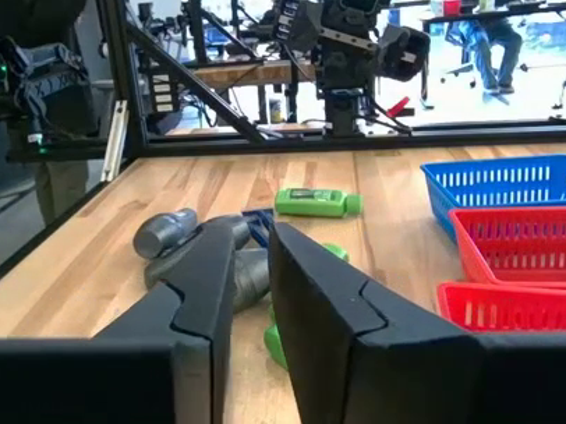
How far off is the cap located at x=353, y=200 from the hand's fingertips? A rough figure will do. 44 centimeters
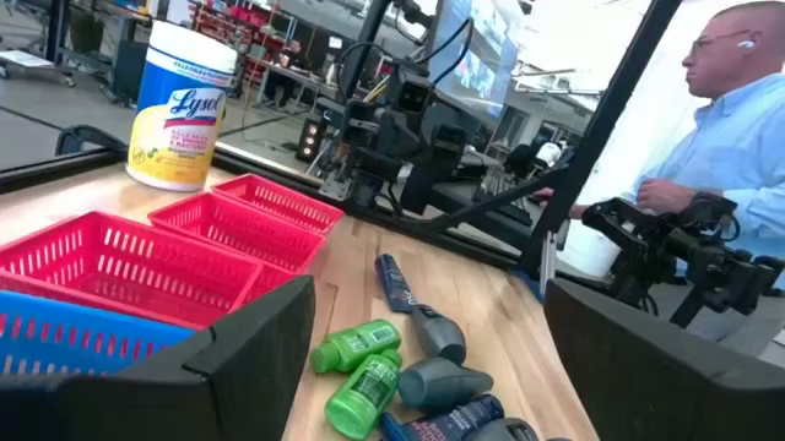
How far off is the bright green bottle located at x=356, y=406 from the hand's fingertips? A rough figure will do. 20 centimeters
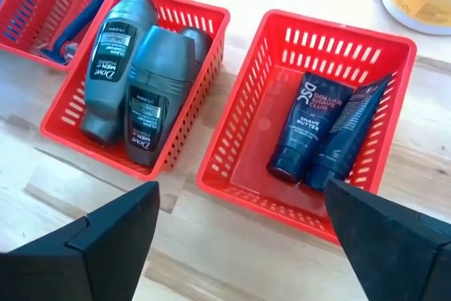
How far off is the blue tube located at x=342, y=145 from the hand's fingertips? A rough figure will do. 13 centimeters
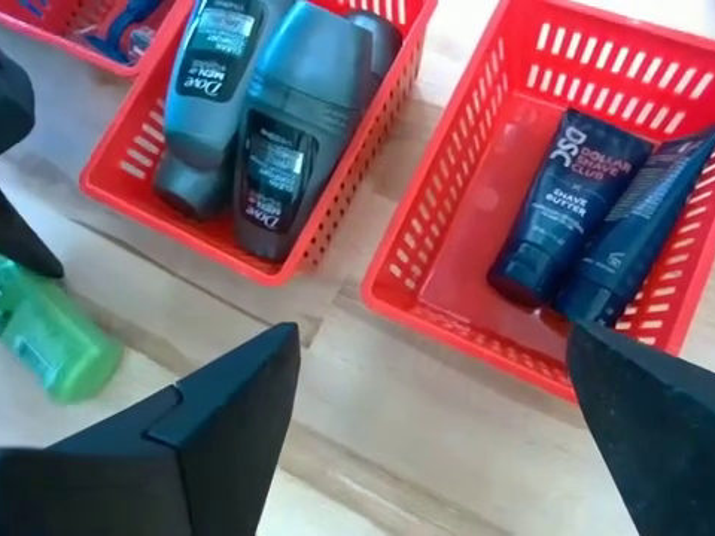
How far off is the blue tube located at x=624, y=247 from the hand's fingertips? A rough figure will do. 13 centimeters
